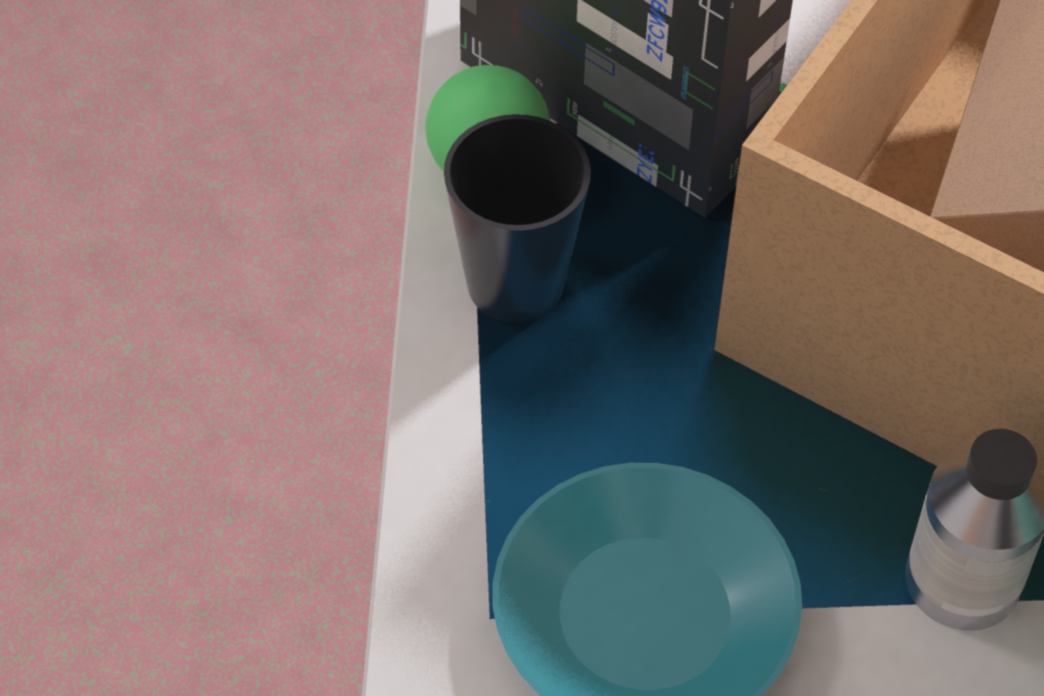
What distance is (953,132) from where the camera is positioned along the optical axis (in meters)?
1.37

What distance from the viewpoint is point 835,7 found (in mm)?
1426

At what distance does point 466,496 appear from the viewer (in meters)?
1.24

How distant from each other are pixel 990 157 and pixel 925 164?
0.556 ft

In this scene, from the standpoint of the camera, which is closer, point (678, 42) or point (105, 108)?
point (678, 42)

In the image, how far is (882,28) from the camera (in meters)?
1.24

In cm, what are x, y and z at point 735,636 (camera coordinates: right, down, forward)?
(10.2, 13.8, 119.5)

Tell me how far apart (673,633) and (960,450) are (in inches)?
6.40

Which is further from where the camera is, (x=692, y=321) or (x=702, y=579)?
(x=692, y=321)

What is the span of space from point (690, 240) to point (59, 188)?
4.349 ft

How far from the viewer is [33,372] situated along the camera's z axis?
7.898ft

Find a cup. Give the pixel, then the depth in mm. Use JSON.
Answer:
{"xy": [516, 191], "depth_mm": 1295}

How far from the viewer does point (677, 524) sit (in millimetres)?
1226

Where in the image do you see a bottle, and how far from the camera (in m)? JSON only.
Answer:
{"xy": [978, 532], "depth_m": 1.137}

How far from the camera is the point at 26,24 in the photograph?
2.65 meters

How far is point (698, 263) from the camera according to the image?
1.32 meters

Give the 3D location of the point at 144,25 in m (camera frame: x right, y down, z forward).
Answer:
(-0.400, -0.342, 2.653)

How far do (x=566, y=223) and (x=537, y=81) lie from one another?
155mm

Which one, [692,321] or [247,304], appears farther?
[247,304]
